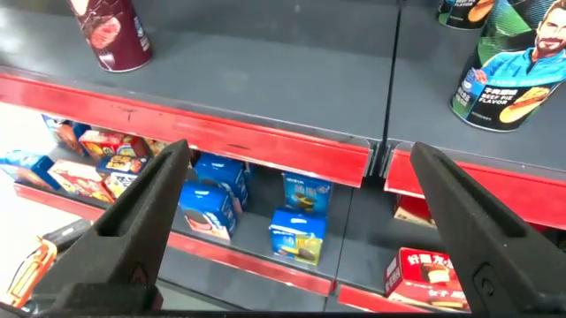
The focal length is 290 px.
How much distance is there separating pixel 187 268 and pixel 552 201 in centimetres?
97.0

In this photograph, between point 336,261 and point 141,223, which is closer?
point 141,223

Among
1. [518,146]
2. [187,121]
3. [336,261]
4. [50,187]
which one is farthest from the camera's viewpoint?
[50,187]

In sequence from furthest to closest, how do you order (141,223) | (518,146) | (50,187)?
(50,187)
(518,146)
(141,223)

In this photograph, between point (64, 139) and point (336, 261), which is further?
point (64, 139)

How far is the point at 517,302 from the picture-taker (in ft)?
0.218

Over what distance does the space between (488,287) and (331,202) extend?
55.3 cm

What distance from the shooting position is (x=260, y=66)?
332 millimetres

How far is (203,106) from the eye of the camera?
0.955 feet

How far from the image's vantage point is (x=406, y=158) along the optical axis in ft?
0.777

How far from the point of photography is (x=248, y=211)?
24.31 inches

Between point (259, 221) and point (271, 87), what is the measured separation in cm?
36.1

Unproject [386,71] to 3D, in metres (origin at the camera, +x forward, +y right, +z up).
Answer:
(0.317, 0.115, 0.096)

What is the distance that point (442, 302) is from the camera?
0.453 m

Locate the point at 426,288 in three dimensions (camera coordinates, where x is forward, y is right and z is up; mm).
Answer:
(428, 213, -191)

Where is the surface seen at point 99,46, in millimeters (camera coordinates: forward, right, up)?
(310, -196, 121)

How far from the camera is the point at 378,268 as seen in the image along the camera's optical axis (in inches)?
21.04

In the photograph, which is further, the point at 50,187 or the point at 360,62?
the point at 50,187

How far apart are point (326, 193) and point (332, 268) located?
0.470ft

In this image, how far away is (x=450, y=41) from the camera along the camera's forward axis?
1.134 feet

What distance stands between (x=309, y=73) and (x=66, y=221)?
1339mm

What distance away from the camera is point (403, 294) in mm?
464

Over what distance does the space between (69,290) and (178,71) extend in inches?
12.00
